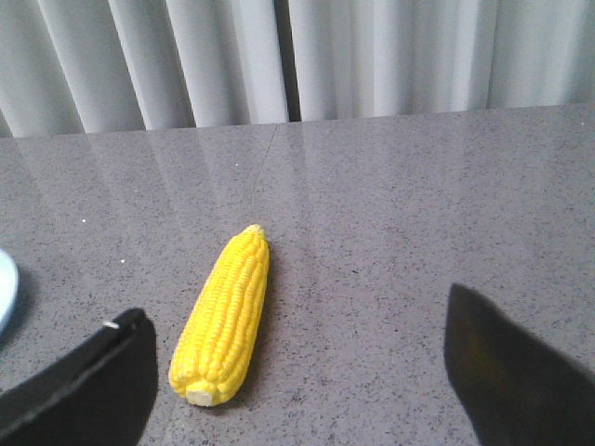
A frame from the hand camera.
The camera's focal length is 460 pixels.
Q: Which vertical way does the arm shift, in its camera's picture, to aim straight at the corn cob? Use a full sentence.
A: In image space, the end effector points at the corn cob after moving down.
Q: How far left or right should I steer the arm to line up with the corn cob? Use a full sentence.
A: The side offset from the fingertips to the corn cob works out to 56 millimetres left.
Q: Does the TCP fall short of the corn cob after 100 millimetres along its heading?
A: yes
